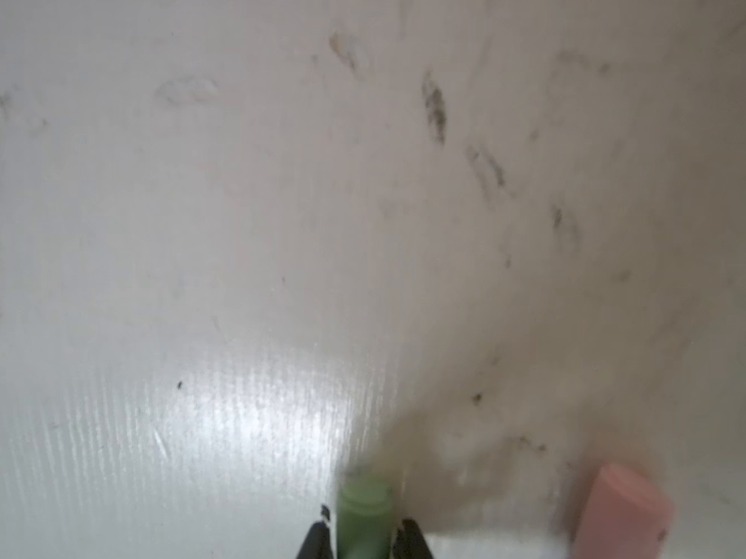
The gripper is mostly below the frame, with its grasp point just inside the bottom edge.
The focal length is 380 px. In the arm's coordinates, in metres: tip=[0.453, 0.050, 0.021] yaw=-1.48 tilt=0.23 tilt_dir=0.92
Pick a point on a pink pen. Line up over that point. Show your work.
Pink pen: pixel (625, 524)
Spot straight below the gripper: (357, 543)
Error right in the image ~ 0.057 m
Error up in the image ~ 0.017 m
Image right, in the arm's axes = (cos(yaw), sin(yaw)) = (cos(-1.48), sin(-1.48)) = (0.091, -0.996)
Image up, in the arm's axes = (-sin(yaw), cos(yaw)) = (0.996, 0.091)
Move = error right * image right + error up * image up = 0.057 * (0.091, -0.996) + 0.017 * (0.996, 0.091) = (0.022, -0.055) m
Goal = tip + move = (0.453, 0.050) + (0.022, -0.055) = (0.475, -0.005) m
Distance to move = sqrt(0.022**2 + (-0.055)**2) = 0.059 m
Lined up to begin with (within 0.02 m)? 0.059 >= 0.02, so no
